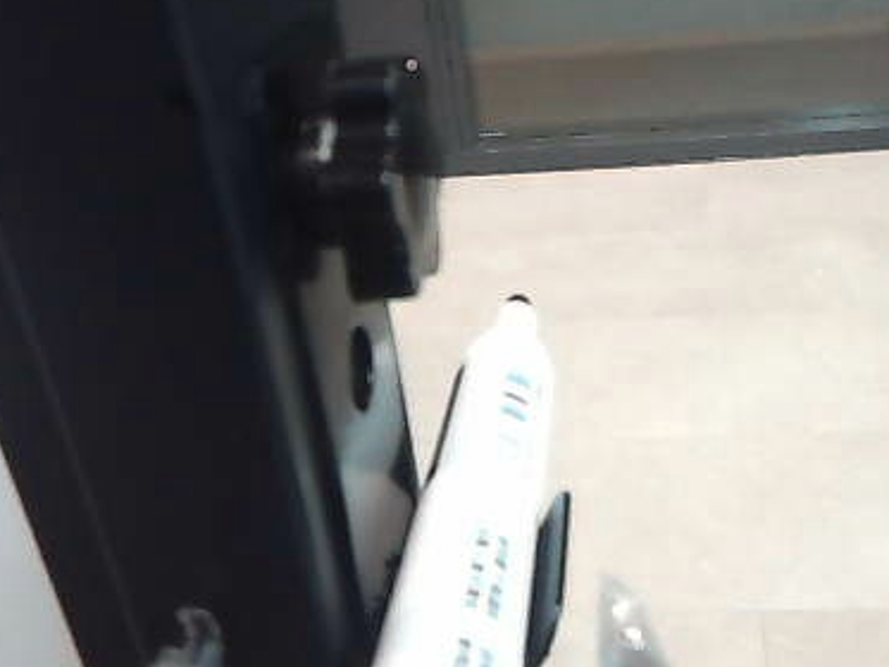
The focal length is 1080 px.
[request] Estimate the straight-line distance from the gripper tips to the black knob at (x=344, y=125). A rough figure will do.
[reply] The black knob at (x=344, y=125) is 2 inches away.
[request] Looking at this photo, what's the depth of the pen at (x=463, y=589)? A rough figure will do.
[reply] Somewhere near 4 inches.
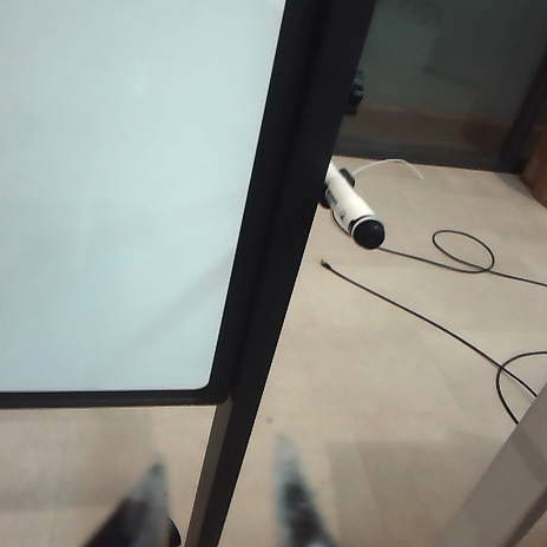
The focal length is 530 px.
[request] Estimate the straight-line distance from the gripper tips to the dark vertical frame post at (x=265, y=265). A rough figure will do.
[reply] The dark vertical frame post at (x=265, y=265) is 8 inches away.
